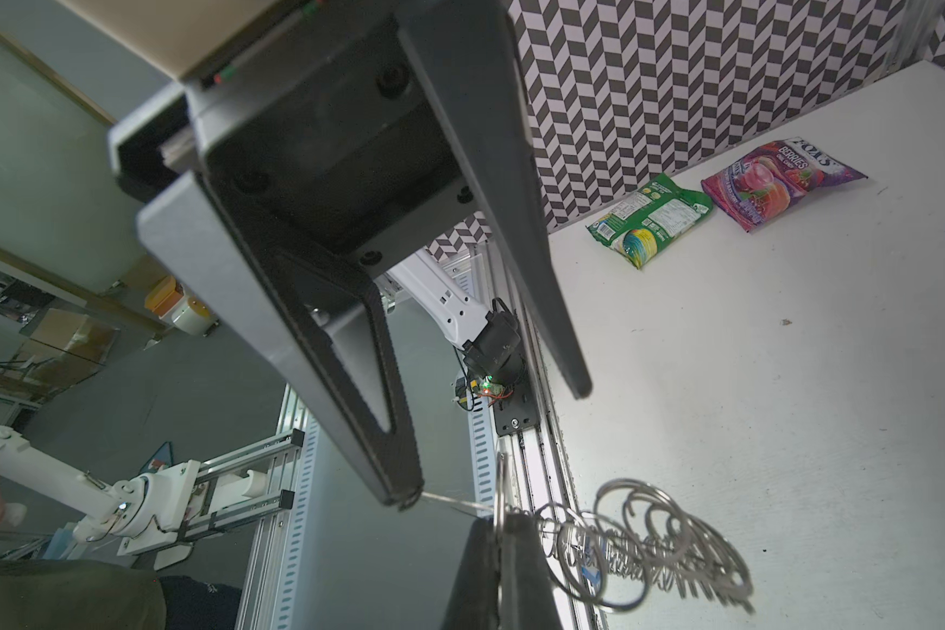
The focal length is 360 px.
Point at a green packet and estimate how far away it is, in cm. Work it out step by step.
Location: (663, 209)
Opposite edges: (612, 248), (687, 189)
Apparent span = sqrt((687 - 612)^2 + (248 - 189)^2) = 95 px
Real span: about 15.4 cm
Depth = focal length * real span / apparent span = 360 * 15.4 / 95 = 58.4 cm
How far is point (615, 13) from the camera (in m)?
0.479
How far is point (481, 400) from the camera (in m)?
0.591
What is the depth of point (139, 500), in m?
0.675
